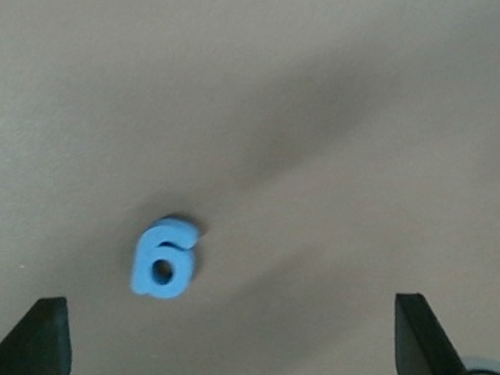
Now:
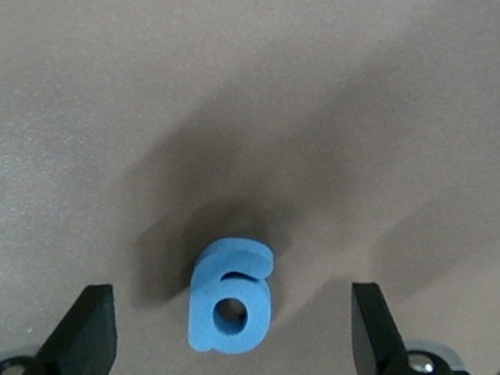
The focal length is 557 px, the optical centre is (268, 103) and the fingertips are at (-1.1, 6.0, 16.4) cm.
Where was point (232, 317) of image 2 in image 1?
[163, 272]
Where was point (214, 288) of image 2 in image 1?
[152, 251]
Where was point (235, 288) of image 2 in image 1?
[167, 253]
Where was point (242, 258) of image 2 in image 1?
[175, 233]
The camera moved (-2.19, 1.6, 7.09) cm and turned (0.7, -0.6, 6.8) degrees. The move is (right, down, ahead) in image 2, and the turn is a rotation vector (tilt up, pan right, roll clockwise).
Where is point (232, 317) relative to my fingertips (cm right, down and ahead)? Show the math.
Same point in image 1: (163, 272)
Lens distortion: small
Without the rotation = (163, 272) rotated by (-0.7, 0.6, -6.8) degrees = (190, 290)
Parallax in x = 190 - 232 = -42 px
Pixels from centre = 190 - 268 = -78 px
Depth = (focal length × move right - pixels from centre × move ahead) / parallax = (557 × (-2.19) - (-78) × 7.09) / (-42) = (-1219.83 - (-553.02)) / (-42) = -666.81 / (-42) = 15.9 cm
Right of the camera = (x - centre x) × depth / focal length = (232 - 268) × 15.9 / 557 = -1.0 cm
Down from the camera = (y - centre y) × depth / focal length = (317 - 103) × 15.9 / 557 = 6.1 cm
From the fingertips = (right, down, depth) - fingertips = (-1.0, 6.1, 15.9) - (-1.1, 6.0, 16.4) = (0.1, 0.1, -0.5) cm
Is that point where the fingertips would close? yes
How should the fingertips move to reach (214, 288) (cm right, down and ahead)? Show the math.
Same point in image 1: (152, 251)
Lens distortion: small
Without the rotation = (152, 251) rotated by (-0.7, 0.6, -6.8) degrees = (176, 270)
Parallax in x = 176 - 214 = -38 px
Pixels from centre = 176 - 268 = -92 px
Depth = (focal length × move right - pixels from centre × move ahead) / parallax = (557 × (-2.19) - (-92) × 7.09) / (-38) = (-1219.83 - (-652.28)) / (-38) = -567.55 / (-38) = 14.9 cm
Right of the camera = (x - centre x) × depth / focal length = (214 - 268) × 14.9 / 557 = -1.4 cm
Down from the camera = (y - centre y) × depth / focal length = (288 - 103) × 14.9 / 557 = 4.9 cm
From the fingertips = (right, down, depth) - fingertips = (-1.4, 4.9, 14.9) - (-1.1, 6.0, 16.4) = (-0.3, -1.1, -1.5) cm
Is that point where the fingertips would close? maybe
